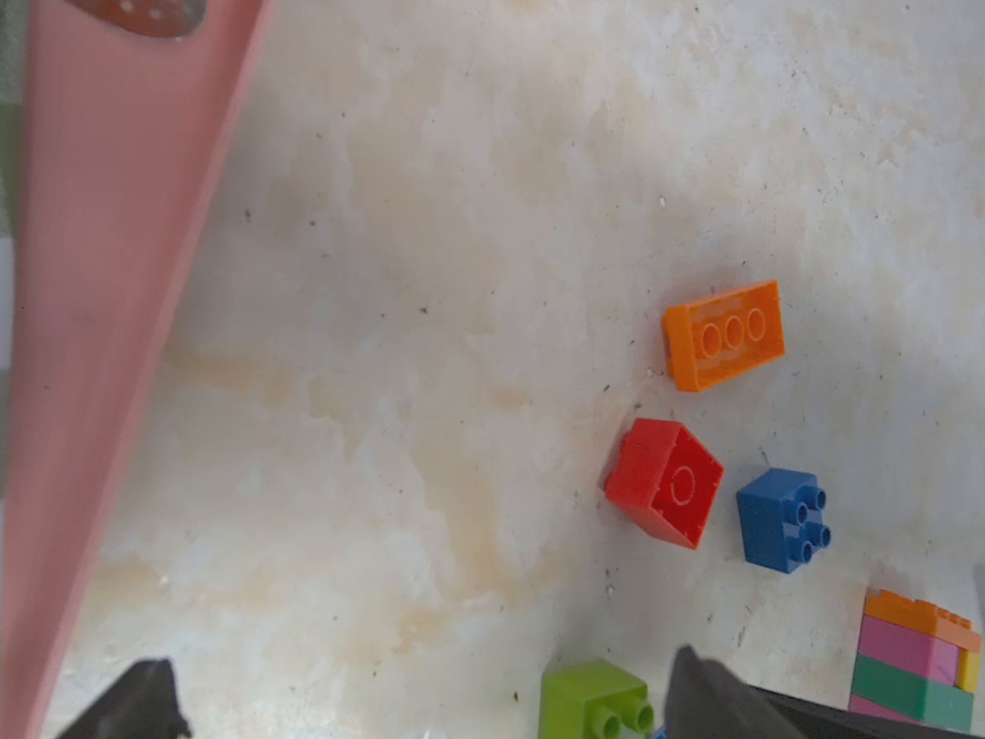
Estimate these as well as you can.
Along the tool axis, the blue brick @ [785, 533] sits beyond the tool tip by 12.8 cm.
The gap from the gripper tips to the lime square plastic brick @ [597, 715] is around 12.7 cm.
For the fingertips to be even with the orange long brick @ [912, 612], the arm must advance 15.2 cm.
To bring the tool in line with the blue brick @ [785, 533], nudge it right.
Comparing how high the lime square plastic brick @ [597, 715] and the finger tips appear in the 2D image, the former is lower.
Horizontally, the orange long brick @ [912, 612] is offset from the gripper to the right.
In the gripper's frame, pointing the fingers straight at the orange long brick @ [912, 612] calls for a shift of 25.3 cm right and 16.8 cm down.
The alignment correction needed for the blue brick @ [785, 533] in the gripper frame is 15.5 cm right and 9.4 cm down.
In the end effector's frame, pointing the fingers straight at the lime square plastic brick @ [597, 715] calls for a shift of 5.9 cm right and 9.7 cm down.
